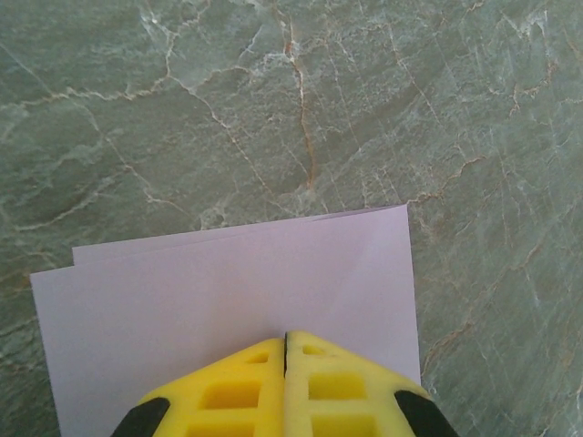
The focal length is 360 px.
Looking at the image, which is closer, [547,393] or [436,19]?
[436,19]

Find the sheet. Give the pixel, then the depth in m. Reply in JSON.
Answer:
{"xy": [228, 282], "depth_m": 0.085}

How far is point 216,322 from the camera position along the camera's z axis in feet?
0.276

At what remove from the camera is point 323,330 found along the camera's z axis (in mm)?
101

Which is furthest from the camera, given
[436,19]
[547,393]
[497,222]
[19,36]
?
[547,393]

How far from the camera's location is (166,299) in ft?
0.256

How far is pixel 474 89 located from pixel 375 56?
0.051m

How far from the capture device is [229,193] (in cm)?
8.5

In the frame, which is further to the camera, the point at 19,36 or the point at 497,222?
the point at 497,222

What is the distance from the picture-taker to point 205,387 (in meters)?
0.067

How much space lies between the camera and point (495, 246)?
14.5cm

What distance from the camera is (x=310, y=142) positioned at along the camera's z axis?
0.315ft

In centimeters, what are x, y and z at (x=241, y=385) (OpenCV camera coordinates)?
(-0.9, 3.3, 7.1)

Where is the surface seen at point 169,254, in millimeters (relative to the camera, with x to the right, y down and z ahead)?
(-26, 8, 78)

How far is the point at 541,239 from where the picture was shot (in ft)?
0.541

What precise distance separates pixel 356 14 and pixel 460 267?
0.094 m

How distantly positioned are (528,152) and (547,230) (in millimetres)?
41

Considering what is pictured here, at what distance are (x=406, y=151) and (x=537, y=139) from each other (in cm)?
8.7
